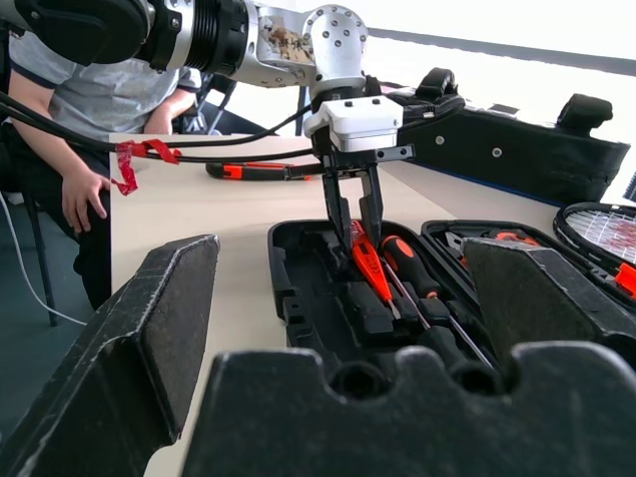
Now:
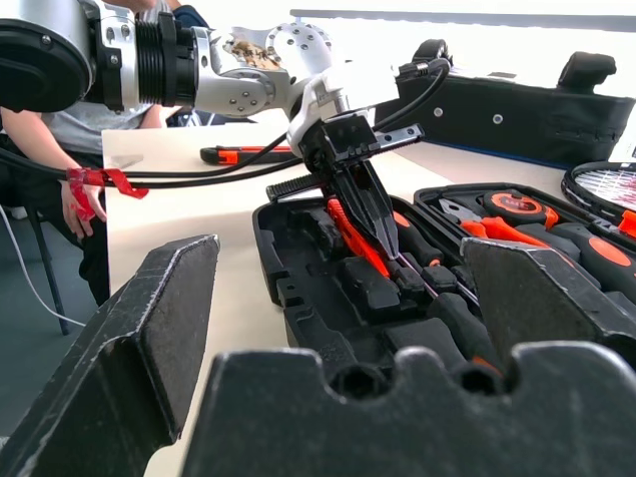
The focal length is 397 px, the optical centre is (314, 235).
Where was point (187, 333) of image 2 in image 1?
on the gripper
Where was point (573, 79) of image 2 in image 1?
[571, 121]
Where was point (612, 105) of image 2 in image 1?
[606, 149]
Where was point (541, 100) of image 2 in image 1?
[539, 138]
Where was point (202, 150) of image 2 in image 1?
[208, 164]
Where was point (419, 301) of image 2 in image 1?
[411, 330]
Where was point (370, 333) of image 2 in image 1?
[363, 355]
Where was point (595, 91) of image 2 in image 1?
[591, 134]
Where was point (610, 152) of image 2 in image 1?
[602, 194]
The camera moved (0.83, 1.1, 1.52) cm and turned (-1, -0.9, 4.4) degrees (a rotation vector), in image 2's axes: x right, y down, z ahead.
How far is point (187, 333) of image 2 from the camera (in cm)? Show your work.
Match in image 1: it moves with the camera, so can't triangulate
Depth ≈ 7.6 cm
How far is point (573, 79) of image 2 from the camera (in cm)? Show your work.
Match in image 1: (571, 121)
Lens distortion: small
With the camera's turn undone = (571, 121) rotated by (1, 0.9, -4.4) degrees = (571, 92)
Parallax in y = 92 - 79 = 13 px
Pixels from centre = 92 - 235 = -143 px
Depth = (focal length * move down - pixels from centre * move ahead) / parallax = (397 * 1.1 - (-143) * 1.52) / 13 = (436.7 - (-217.36)) / 13 = 654.06 / 13 = 50.3 cm
